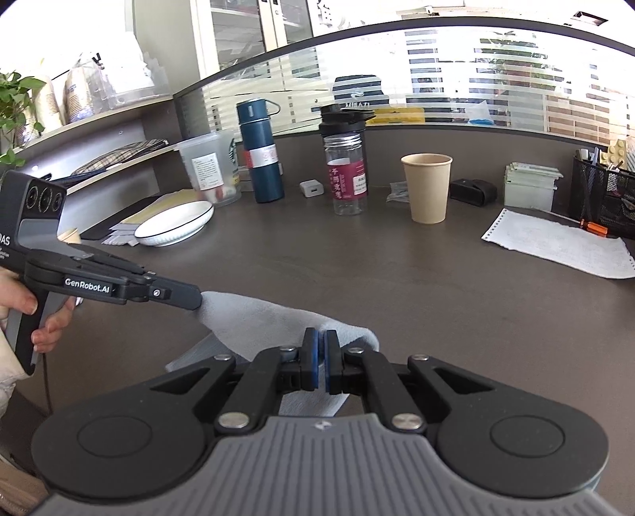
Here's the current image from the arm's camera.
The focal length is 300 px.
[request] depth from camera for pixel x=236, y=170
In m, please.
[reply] 0.682 metres.
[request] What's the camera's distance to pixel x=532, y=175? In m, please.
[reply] 0.391 metres.
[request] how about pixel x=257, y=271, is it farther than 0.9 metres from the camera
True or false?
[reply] False.
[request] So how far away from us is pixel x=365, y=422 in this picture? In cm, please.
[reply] 5.4 centimetres.
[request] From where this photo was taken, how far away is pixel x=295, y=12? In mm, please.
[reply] 1072 millimetres.
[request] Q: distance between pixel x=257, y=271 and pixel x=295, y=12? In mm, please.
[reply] 1442 millimetres.
